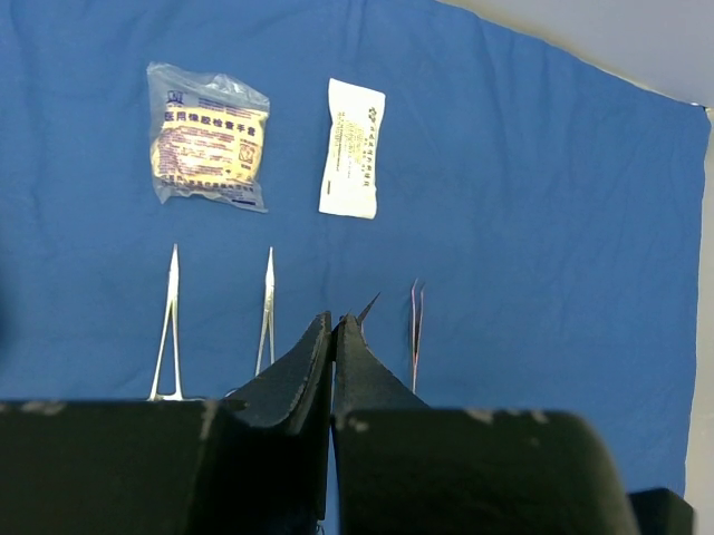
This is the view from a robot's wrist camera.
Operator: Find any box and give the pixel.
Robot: no box visible
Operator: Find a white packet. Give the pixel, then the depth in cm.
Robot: [351, 147], 41.7cm
